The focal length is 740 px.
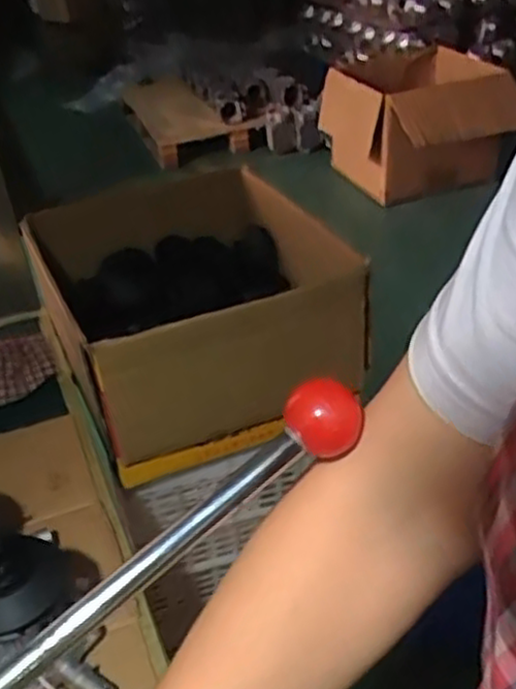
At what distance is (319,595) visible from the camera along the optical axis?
32.6 cm

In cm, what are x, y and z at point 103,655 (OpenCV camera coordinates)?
(-15.7, 31.5, 72.9)

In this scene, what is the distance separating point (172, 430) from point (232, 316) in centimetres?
17.9

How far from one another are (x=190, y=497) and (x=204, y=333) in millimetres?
339

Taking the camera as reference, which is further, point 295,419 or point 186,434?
point 186,434

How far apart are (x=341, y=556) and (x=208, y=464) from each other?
833 millimetres

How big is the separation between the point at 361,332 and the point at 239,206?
440 mm

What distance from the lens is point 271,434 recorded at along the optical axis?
1.108m

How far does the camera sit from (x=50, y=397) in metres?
1.114

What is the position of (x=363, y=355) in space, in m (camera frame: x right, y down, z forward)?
(0.153, 0.017, 1.086)

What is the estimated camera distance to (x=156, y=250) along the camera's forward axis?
132.7 centimetres

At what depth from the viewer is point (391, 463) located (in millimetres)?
331

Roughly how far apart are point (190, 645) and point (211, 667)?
0.066 feet

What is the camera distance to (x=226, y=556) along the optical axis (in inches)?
49.82

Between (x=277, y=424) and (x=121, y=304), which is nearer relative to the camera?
(x=277, y=424)

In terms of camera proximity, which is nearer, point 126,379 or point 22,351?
point 126,379

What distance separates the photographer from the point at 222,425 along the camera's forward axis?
105.2 centimetres

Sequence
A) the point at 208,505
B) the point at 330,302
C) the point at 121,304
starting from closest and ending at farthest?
the point at 208,505 → the point at 330,302 → the point at 121,304

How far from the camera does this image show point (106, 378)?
928 mm

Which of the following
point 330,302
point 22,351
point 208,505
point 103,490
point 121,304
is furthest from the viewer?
point 121,304

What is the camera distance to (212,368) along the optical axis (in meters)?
0.984

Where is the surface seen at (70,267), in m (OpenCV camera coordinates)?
(-0.320, -0.131, 1.270)

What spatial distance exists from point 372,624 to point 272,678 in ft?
0.168
